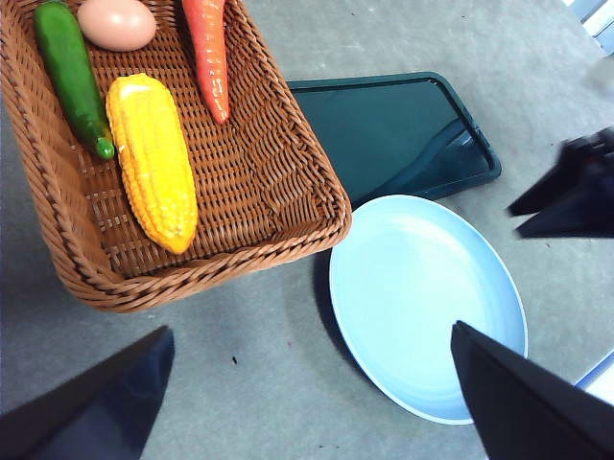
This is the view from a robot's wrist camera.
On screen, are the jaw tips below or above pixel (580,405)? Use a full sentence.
The jaw tips appear above pixel (580,405) in the image.
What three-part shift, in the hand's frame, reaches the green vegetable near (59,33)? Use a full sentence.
Expressed in the hand's own frame, the displacement to the green vegetable is 192mm to the left, 95mm up and 253mm forward.
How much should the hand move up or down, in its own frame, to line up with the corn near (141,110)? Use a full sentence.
Seen from the wrist camera, the corn sits off the gripper axis vertically, at 43mm up.
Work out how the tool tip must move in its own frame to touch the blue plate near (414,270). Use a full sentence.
Measured from the fingertips in the end effector's frame, the blue plate near (414,270) lies 94mm to the right, 109mm down and 268mm forward.
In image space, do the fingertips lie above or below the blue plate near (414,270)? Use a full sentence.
The fingertips appear below the blue plate near (414,270) in the image.
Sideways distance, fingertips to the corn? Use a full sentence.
Laterally, the corn lies away from the gripper tips by 121mm to the left.
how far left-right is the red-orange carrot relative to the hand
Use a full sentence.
In the left-right direction, the red-orange carrot is displaced from the claw by 94mm to the left.
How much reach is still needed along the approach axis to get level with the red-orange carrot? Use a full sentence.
The forward distance from the fingertips along the approach axis to the red-orange carrot is 299mm.
